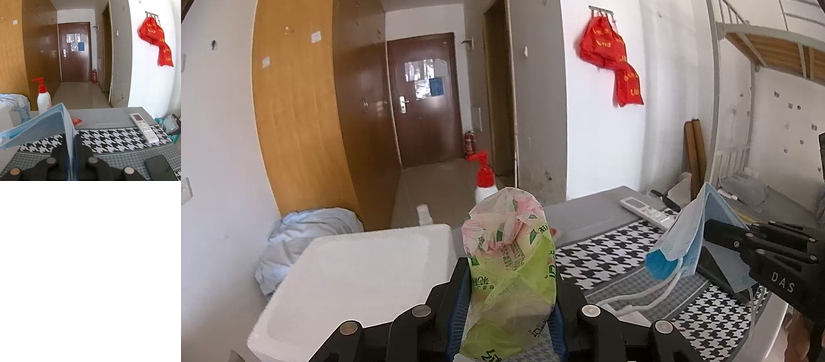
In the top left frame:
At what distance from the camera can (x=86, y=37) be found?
351.1 centimetres

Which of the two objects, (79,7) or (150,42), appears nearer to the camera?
(150,42)

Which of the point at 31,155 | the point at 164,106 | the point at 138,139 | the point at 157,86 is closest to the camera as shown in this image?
the point at 31,155

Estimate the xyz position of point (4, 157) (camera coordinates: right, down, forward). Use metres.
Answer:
(-0.234, 0.181, 0.218)

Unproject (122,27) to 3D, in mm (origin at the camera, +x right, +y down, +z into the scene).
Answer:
(462, -860, 1385)

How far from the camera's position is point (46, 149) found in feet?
1.02

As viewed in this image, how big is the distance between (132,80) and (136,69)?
0.13 metres

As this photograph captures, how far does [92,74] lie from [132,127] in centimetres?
348.5

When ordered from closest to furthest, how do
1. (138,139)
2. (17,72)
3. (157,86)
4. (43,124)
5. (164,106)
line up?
(43,124)
(138,139)
(17,72)
(157,86)
(164,106)

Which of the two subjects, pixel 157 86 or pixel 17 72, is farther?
pixel 157 86

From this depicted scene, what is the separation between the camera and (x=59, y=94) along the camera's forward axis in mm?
2824

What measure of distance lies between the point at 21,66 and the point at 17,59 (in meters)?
0.10

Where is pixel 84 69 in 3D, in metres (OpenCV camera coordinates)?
(-0.199, -0.681, 3.842)

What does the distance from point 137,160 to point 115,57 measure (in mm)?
1797

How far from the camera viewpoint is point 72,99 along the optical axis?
8.359ft

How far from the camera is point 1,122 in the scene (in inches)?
9.09

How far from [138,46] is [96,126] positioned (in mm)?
1134

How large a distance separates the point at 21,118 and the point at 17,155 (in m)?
0.17

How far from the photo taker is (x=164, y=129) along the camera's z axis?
4.294 feet

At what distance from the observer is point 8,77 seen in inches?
50.47

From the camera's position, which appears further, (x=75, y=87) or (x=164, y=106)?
(x=75, y=87)

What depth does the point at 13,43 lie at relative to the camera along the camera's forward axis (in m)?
1.15

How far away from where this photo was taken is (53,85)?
8.833 ft
